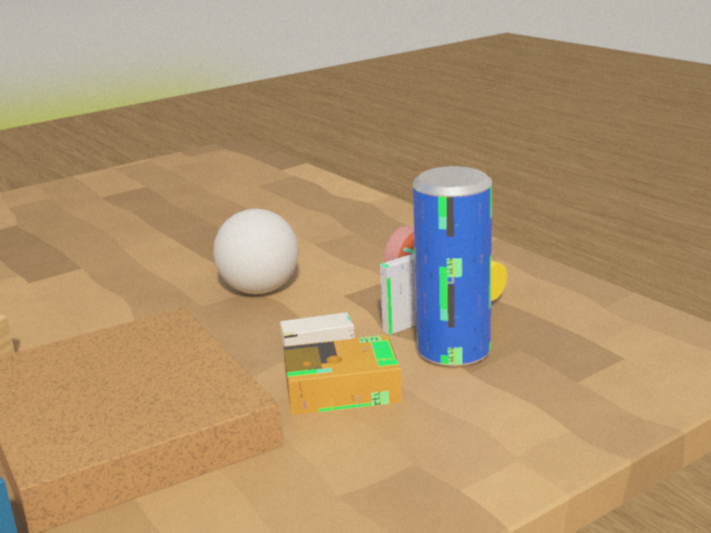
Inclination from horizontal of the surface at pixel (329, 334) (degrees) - 88 degrees
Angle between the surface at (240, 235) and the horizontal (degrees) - 46 degrees
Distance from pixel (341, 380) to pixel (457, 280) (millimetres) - 103 mm
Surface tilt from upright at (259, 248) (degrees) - 26 degrees
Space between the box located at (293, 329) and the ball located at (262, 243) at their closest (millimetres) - 63 mm
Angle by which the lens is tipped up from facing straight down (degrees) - 67 degrees
